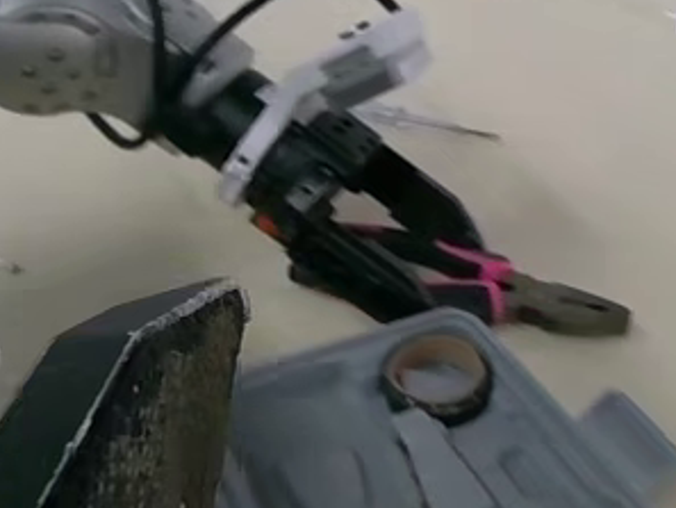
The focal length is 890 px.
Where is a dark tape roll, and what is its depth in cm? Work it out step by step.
Location: (417, 356)
Endpoints: (381, 380), (492, 380)
Size in pixels = 492 - 381 = 111 px
True size ≈ 4.3 cm
Depth = focal length × true size / size in pixels = 890 × 4.3 / 111 = 34.5 cm
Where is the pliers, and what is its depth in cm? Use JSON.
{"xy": [472, 281], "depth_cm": 40.0}
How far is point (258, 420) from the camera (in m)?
0.322
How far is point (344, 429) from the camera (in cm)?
32.7
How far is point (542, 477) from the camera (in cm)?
31.0
